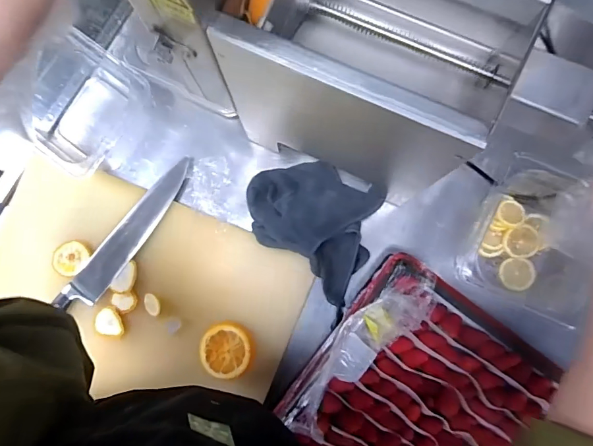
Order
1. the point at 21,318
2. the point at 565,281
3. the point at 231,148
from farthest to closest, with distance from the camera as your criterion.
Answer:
the point at 231,148 > the point at 565,281 > the point at 21,318

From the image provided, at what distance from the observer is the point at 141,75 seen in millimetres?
551

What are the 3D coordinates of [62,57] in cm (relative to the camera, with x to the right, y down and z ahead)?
(-33.7, -23.7, 60.1)

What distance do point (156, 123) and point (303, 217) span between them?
0.27 meters

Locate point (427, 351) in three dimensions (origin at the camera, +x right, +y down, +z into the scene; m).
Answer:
(0.168, 0.168, 0.549)

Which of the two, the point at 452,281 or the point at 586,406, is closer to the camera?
the point at 586,406

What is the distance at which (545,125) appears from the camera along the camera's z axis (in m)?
0.49

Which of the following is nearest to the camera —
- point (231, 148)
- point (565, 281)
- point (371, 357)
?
point (371, 357)

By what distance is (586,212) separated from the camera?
0.40 meters

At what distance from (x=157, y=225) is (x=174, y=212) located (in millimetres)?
31

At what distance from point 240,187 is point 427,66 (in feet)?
0.98

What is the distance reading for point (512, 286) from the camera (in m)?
0.59

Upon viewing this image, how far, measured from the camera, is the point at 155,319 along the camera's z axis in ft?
1.89

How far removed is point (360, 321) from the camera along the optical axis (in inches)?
20.88

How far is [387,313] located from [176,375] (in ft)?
0.98

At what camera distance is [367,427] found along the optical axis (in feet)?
1.82

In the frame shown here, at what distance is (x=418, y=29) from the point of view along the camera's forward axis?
0.45 m

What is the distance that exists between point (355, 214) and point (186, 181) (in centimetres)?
24.6

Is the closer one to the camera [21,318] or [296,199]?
[21,318]

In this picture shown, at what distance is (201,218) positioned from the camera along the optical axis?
1.970ft

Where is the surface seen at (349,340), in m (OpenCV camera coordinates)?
(0.065, 0.148, 0.528)

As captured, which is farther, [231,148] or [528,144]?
[231,148]

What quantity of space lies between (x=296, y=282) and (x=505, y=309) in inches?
10.84
